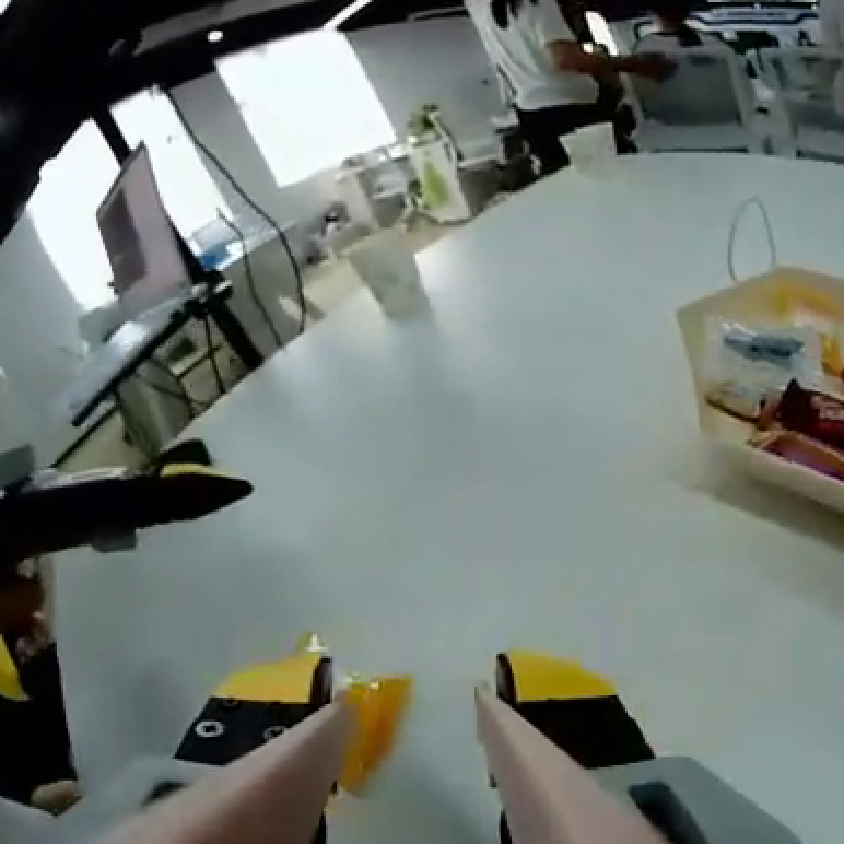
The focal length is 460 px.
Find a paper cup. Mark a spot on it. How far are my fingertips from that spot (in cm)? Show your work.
Where the fingertips would meet: at (452, 630), depth ≈ 12.8 cm
Paper cup: at (385, 261), depth ≈ 45.4 cm
Forward = object depth - fingertip depth = 45.4 - 12.8 = 32.6 cm
Right of the fingertips ≈ -4.1 cm
Down from the fingertips ≈ -24.1 cm
Straight-line distance = sqrt(forward^2 + right^2 + down^2) = sqrt(32.6^2 + (-4.1)^2 + (-24.1)^2) = 40.7 cm
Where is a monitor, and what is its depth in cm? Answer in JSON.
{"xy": [136, 228], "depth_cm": 57.0}
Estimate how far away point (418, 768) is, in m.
0.148
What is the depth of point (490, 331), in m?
0.382
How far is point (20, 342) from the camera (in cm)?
281.7
